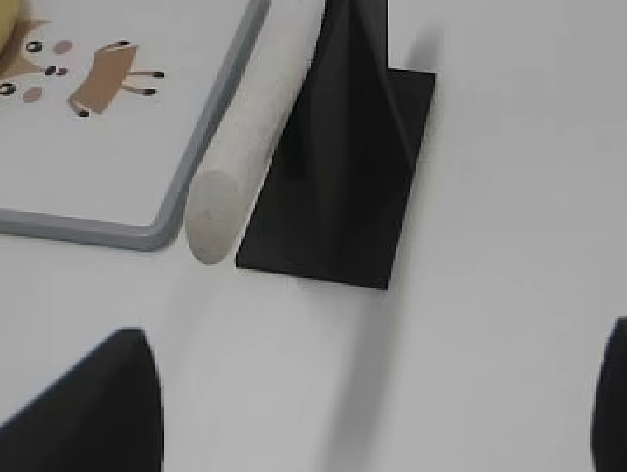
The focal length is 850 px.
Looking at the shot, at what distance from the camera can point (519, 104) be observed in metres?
0.48

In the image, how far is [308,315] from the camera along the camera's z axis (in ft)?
1.34

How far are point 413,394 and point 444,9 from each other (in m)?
0.27

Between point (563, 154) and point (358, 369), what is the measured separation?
0.555 feet

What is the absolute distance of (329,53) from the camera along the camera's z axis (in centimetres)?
34.7

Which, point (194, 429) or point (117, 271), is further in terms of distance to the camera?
point (117, 271)

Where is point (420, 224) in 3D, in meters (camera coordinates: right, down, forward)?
(0.054, -0.006, 0.435)

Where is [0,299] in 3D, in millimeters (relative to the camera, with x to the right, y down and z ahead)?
(-149, 30, 429)

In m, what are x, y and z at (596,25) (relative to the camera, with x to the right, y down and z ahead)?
(0.175, -0.131, 0.517)

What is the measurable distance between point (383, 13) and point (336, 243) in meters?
0.12

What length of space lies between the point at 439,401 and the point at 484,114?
180mm

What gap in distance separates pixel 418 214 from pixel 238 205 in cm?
18.2

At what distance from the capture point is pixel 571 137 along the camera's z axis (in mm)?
462

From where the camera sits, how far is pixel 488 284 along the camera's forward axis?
0.41 metres

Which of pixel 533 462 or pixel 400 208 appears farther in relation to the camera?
pixel 400 208

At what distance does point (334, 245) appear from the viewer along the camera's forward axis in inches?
16.57

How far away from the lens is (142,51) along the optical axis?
0.53 m

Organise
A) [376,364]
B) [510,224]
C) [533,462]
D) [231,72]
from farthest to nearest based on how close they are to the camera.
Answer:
1. [231,72]
2. [510,224]
3. [376,364]
4. [533,462]

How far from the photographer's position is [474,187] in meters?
0.45

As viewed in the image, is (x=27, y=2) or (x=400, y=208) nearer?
(x=400, y=208)

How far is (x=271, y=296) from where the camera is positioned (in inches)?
16.38

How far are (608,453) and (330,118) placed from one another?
0.27m

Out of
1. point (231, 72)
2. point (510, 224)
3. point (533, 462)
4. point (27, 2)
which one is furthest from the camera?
point (27, 2)
